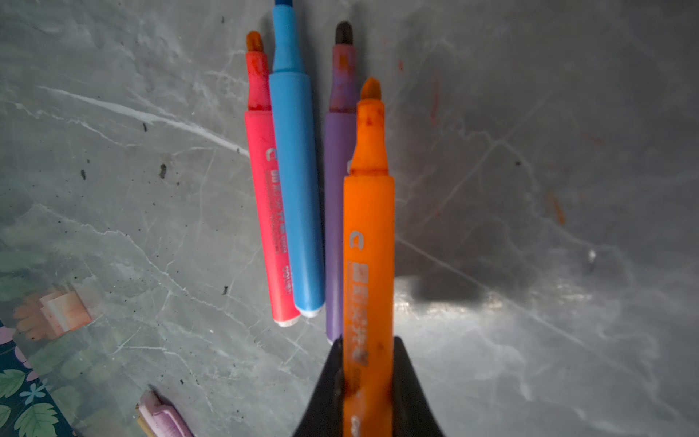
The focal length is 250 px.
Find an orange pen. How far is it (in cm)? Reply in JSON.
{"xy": [372, 416], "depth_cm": 6.4}
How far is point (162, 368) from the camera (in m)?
0.231
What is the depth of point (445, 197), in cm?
9.1
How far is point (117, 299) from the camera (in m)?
0.225
